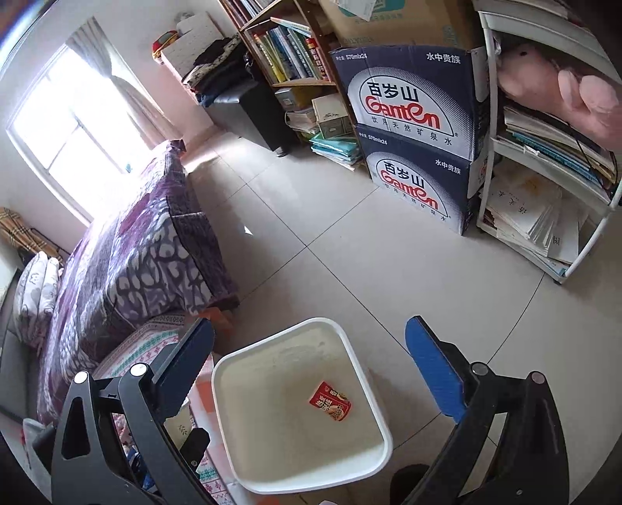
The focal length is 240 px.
Need the farther of the purple patterned blanket @ (x=144, y=248) and the surface at (x=282, y=176) from the camera. Answer: Comparing the purple patterned blanket @ (x=144, y=248) with the surface at (x=282, y=176), the object at greater depth is the surface at (x=282, y=176).
Is the bin @ (x=299, y=407) in excess of 90 centimeters from the lens? Answer: No.
Where along the depth axis is the black bench @ (x=248, y=112), counting from the camera? Roughly is fine. Answer: The depth of the black bench @ (x=248, y=112) is 89 centimeters.
In this image, is the wooden bookshelf @ (x=287, y=54) over 50 centimeters away from the camera? Answer: Yes.
Tell me the distance from the viewpoint to the floor @ (x=349, y=240). Roughly is fine. Answer: From the lens, the floor @ (x=349, y=240) is about 70 centimeters away.
Estimate the distance between the camera and the packet @ (x=330, y=401). Roughly is fine. Answer: The z-distance from the camera to the packet @ (x=330, y=401) is 43 centimeters.
